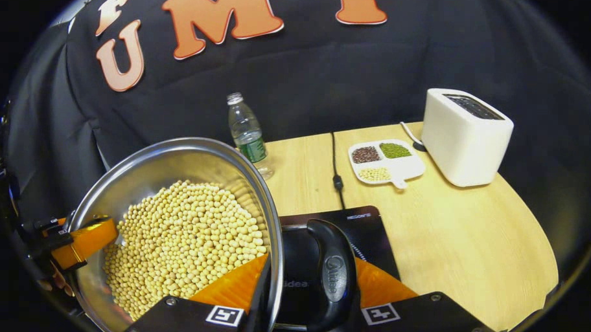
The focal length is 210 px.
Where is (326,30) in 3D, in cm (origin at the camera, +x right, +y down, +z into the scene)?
(8.5, -43.0, 45.9)

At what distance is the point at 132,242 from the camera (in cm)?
17.6

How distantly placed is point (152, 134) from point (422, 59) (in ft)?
3.409

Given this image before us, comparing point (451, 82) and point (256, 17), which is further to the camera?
point (451, 82)

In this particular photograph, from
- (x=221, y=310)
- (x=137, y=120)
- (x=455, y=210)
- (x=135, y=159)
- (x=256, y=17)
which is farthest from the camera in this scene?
(x=137, y=120)

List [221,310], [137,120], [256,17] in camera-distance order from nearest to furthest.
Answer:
1. [221,310]
2. [256,17]
3. [137,120]

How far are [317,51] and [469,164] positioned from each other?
1.647 feet

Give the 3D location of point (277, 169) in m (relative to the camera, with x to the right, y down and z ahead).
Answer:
(-0.042, 0.011, 0.493)

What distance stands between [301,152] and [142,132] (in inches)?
27.06

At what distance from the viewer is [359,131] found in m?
0.569

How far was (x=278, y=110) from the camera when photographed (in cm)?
63.8

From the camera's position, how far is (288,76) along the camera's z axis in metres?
0.563

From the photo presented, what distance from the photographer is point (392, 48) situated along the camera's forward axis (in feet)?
1.550

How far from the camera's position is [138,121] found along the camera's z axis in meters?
0.649

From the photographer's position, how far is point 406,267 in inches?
8.47

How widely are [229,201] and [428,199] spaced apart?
12.47 inches

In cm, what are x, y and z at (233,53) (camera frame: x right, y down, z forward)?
(-18.5, -37.8, 51.0)

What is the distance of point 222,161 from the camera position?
18.6 cm

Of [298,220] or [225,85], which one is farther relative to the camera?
[225,85]

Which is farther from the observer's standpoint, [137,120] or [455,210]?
[137,120]

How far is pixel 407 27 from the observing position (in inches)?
16.18

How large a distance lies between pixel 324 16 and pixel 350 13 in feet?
0.241

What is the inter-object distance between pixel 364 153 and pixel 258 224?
1.112 feet
